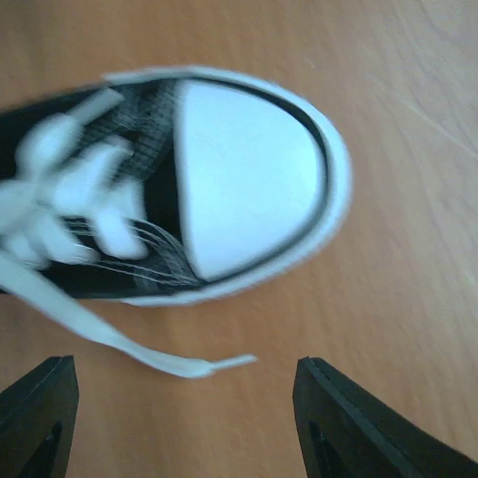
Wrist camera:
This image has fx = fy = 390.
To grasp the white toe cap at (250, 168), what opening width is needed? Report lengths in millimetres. 46 millimetres
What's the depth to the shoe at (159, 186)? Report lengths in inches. 5.1 inches
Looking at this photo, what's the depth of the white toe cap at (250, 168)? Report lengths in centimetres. 12.5 centimetres
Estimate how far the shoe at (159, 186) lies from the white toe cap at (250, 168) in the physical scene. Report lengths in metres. 0.030 metres
